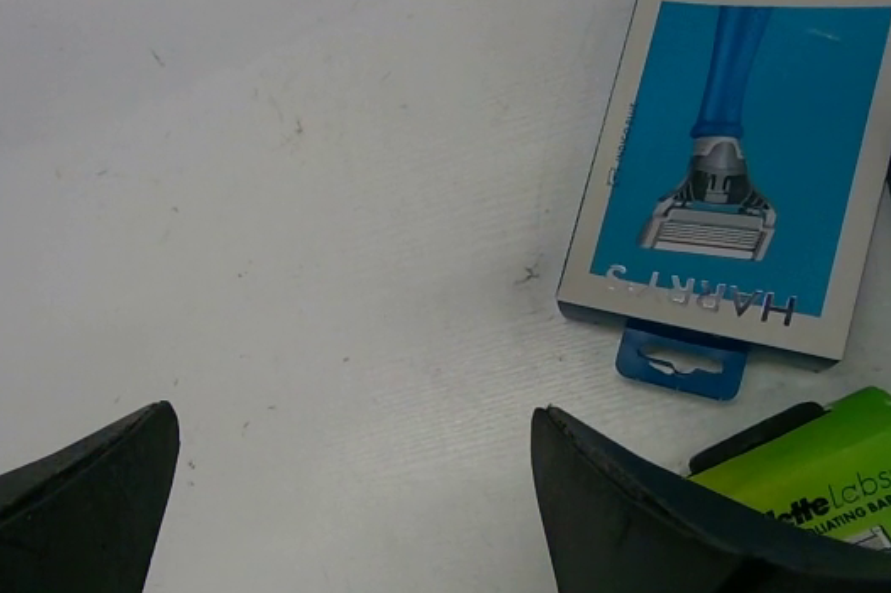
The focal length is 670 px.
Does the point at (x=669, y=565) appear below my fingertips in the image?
yes
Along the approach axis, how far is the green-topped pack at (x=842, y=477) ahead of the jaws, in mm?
29
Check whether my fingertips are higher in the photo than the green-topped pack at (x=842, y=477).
yes
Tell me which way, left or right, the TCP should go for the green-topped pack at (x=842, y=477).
right
